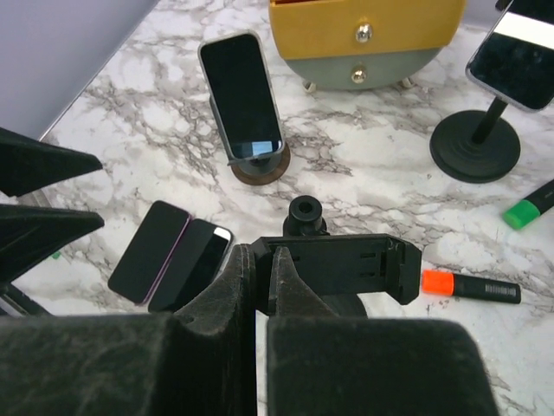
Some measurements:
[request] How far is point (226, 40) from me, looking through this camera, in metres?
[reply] 0.382 metres.
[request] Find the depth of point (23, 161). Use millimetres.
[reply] 245 millimetres.
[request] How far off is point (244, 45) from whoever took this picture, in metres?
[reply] 0.384 metres.
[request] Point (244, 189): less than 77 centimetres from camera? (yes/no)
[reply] Yes.
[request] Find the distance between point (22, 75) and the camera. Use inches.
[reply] 23.9 inches.
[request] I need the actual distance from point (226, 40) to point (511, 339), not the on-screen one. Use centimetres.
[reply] 46.5 centimetres.
